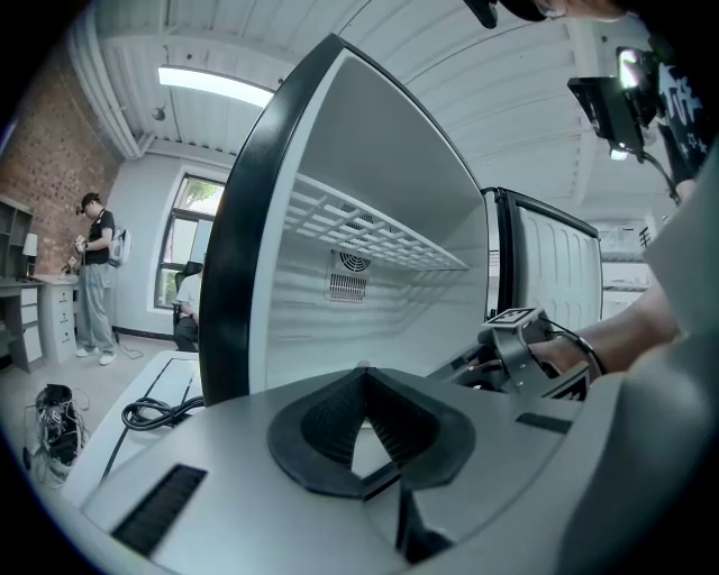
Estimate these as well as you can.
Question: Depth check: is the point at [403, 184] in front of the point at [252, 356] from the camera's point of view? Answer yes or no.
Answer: no

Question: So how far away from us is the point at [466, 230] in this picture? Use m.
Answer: around 0.337m

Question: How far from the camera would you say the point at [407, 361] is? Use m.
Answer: around 0.420m

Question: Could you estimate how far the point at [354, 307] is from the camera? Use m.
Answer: around 0.362m

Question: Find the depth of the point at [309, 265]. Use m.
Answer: around 0.296m

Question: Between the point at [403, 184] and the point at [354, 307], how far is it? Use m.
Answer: around 0.270m

